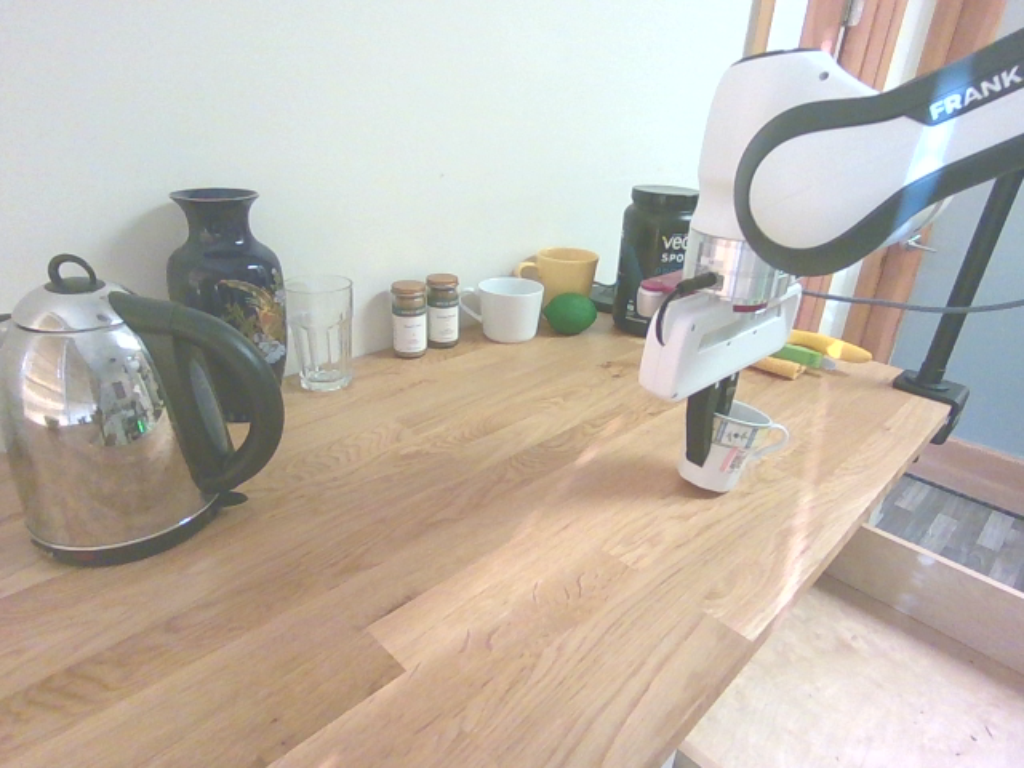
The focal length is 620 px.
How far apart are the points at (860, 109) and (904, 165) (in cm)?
3.9
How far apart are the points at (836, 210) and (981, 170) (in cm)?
6.6
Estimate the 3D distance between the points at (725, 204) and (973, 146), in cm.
18.5
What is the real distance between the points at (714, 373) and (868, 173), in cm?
22.5
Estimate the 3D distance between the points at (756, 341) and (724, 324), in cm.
6.6
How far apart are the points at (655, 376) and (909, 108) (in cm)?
24.5
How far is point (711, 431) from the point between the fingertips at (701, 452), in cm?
3.5
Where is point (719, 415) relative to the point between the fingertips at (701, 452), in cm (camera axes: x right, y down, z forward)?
0.9, -3.8, -2.5
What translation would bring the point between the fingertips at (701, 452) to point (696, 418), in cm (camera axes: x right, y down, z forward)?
-1.3, -3.5, -2.7
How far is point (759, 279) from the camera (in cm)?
49.4
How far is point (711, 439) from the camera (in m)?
0.593
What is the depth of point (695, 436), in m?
0.599
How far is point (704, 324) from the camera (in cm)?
49.5
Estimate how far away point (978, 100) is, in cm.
30.3
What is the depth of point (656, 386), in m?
0.506
